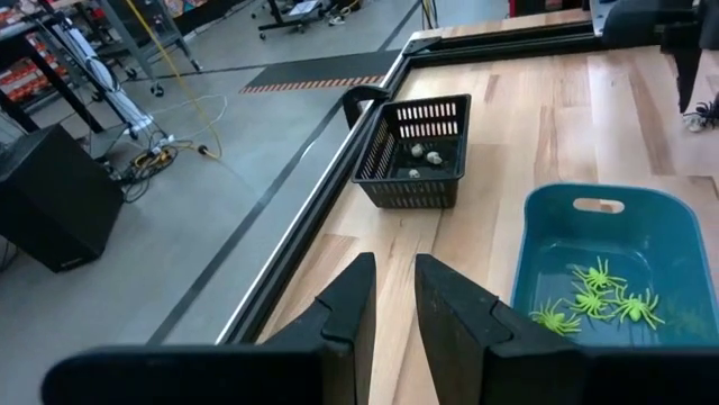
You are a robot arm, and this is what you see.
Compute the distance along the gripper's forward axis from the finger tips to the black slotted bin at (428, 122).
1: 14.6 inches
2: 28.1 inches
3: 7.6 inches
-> 1: 14.6 inches
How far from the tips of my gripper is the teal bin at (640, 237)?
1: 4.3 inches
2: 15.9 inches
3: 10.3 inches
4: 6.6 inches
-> 3: 10.3 inches
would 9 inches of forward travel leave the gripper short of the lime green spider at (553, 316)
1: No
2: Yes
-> 1: No
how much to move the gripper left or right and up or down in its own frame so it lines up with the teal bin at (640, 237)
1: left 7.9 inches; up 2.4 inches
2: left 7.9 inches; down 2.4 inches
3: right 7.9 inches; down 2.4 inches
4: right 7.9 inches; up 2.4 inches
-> 3: right 7.9 inches; down 2.4 inches
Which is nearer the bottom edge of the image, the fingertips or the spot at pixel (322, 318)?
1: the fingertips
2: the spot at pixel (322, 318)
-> 2: the spot at pixel (322, 318)
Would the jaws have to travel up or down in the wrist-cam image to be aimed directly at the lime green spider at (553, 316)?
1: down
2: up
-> 1: down
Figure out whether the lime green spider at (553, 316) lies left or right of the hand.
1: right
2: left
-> 1: right
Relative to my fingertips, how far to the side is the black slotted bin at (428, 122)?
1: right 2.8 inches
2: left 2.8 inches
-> 1: right 2.8 inches
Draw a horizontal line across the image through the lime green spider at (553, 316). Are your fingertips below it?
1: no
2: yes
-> 1: no
